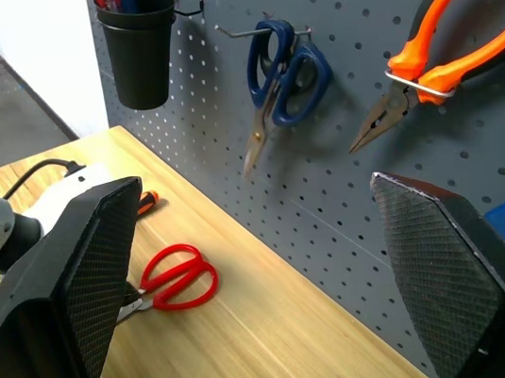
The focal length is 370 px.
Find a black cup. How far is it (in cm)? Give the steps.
Pixel: (143, 66)
Edges: (108, 49), (169, 49)
Span in pixels = 169 - 108 = 61 px
True span ≈ 6.8 cm
Distance = focal length × true span / span in pixels = 370 × 6.8 / 61 = 41.2 cm
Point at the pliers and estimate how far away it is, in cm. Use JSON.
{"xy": [412, 88], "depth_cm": 25.2}
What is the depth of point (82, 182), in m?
0.323
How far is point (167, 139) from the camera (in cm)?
63.2
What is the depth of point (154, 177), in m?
0.595
